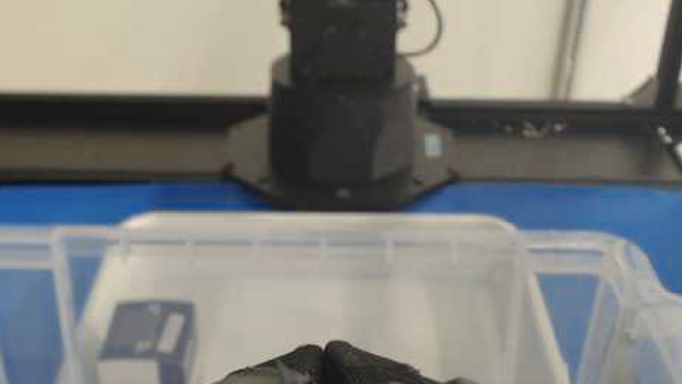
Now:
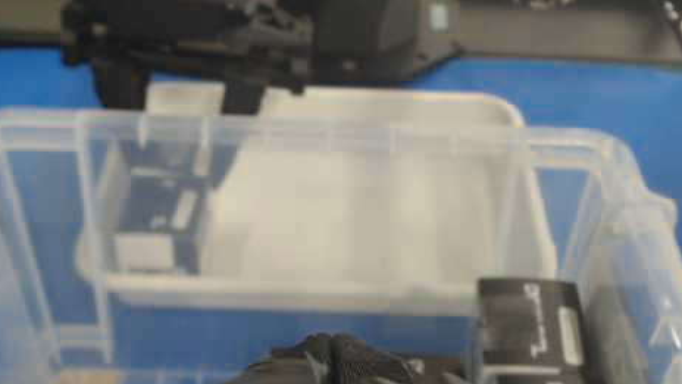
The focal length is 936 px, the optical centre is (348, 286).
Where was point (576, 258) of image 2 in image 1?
[591, 375]
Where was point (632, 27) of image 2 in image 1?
[627, 153]
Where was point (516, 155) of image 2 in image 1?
[519, 261]
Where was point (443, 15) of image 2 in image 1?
[437, 144]
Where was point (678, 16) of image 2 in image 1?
[672, 140]
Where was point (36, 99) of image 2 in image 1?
hidden
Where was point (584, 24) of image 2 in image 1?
[578, 149]
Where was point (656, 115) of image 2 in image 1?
[659, 234]
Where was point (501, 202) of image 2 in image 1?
[508, 314]
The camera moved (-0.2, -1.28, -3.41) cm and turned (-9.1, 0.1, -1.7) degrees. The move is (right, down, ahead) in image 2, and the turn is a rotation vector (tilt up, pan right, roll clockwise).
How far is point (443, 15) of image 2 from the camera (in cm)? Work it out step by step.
Match in image 1: (437, 144)
Lens distortion: small
Without the rotation = (437, 144) rotated by (9.1, -0.1, 1.7) degrees = (445, -10)
Disparity in y = -10 - 15 = -25 px
Pixels from centre = -10 - 286 = -296 px
Depth = (focal length * move down - pixels from centre * move ahead) / disparity = (936 * (-1.28) - (-296) * (-3.41)) / (-25) = (-1198.08 - 1009.36) / (-25) = -2207.44 / (-25) = 88.3 cm
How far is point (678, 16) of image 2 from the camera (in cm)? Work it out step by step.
Match in image 1: (672, 140)
Lens distortion: small
Without the rotation = (672, 140) rotated by (9.1, -0.1, 1.7) degrees = (689, -7)
Disparity in y = -7 - 16 = -23 px
Pixels from centre = -7 - 286 = -293 px
Depth = (focal length * move down - pixels from centre * move ahead) / disparity = (936 * (-1.28) - (-293) * (-3.41)) / (-23) = (-1198.08 - 999.13) / (-23) = -2197.21 / (-23) = 95.5 cm
